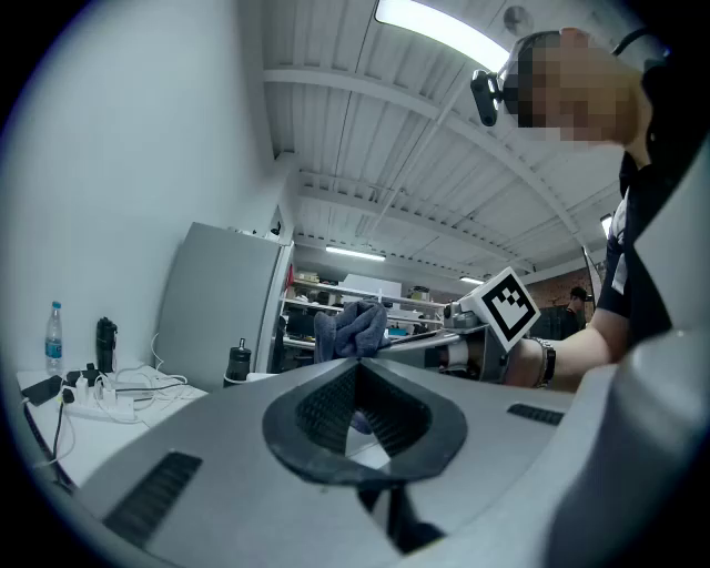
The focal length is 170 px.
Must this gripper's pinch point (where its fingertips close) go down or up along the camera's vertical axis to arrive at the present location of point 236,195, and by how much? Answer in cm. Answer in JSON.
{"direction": "up", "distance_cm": 70.0}

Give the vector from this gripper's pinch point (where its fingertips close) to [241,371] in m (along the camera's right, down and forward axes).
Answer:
(-0.378, 0.251, 0.326)

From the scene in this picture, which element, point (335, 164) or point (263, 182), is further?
point (335, 164)

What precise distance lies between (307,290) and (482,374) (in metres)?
3.957

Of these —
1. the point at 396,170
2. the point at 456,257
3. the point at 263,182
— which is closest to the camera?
the point at 263,182

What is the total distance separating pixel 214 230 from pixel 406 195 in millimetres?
2193

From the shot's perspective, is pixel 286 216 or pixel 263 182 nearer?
pixel 263 182

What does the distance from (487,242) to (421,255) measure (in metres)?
1.480

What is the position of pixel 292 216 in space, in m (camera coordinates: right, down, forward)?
(-0.868, -0.816, 2.132)

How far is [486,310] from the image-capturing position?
13.4cm

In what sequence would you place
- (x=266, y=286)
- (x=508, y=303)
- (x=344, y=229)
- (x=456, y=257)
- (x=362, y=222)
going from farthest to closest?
(x=456, y=257) → (x=344, y=229) → (x=362, y=222) → (x=266, y=286) → (x=508, y=303)

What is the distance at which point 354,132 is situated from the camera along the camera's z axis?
1.392 meters

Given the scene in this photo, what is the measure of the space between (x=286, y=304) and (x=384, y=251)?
2492 millimetres

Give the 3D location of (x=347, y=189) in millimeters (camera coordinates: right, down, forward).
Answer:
(-117, -1232, 2198)

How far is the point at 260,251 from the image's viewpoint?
2.438 feet

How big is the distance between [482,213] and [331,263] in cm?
316.3

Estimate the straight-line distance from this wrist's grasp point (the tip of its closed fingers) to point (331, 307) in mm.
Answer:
3261

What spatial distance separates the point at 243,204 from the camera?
4.036 feet

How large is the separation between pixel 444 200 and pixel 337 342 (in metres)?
2.541

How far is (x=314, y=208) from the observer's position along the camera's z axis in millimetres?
2669

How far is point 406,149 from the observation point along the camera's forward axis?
148.6cm

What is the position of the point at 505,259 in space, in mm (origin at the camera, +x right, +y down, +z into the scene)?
(3118, -369, 2818)

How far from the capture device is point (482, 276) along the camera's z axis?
370.4cm

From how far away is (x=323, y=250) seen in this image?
397.2 centimetres

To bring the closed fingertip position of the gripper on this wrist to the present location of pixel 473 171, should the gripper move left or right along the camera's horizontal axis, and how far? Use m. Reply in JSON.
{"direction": "right", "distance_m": 1.336}

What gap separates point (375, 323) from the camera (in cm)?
17.0

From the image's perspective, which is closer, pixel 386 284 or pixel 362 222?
pixel 362 222
